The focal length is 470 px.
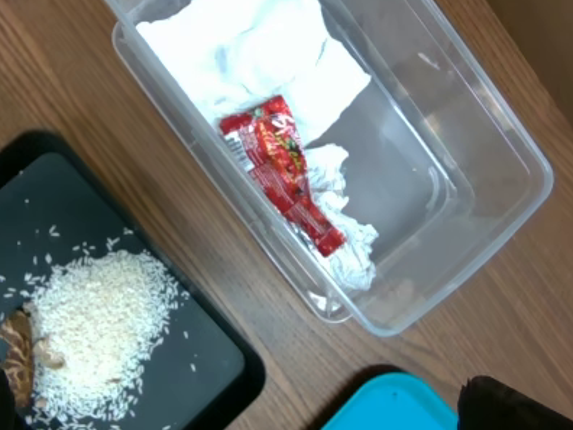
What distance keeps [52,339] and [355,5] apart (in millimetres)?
383

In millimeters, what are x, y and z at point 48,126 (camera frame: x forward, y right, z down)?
(371, -196, -73)

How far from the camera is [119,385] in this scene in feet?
1.222

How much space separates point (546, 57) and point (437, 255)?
241 mm

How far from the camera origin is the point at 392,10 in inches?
15.16

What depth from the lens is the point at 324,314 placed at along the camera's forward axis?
42.4 cm

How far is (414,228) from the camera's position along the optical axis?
449 mm

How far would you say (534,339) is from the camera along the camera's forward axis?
0.480m

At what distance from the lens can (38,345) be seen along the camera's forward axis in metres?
0.356

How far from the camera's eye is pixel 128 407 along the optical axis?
37.4 cm

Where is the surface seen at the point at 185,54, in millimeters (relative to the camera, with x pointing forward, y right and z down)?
(390, -85, -134)

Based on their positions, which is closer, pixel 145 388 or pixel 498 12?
pixel 145 388

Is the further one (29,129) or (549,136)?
(549,136)

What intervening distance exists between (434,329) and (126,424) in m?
0.290

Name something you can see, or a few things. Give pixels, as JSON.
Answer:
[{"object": "clear tub", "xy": [499, 184]}]

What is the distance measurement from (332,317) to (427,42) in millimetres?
239

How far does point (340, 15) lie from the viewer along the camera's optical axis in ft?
1.427

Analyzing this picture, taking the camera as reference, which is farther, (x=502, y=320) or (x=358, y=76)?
(x=502, y=320)
